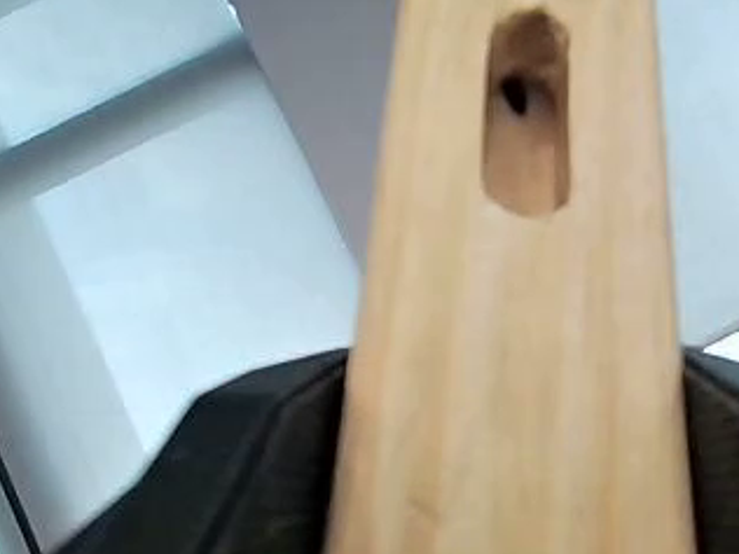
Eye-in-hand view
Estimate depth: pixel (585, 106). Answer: 84 mm
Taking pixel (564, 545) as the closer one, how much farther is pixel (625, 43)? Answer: 21 mm
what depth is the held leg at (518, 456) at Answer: 69 mm
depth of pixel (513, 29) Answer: 91 mm
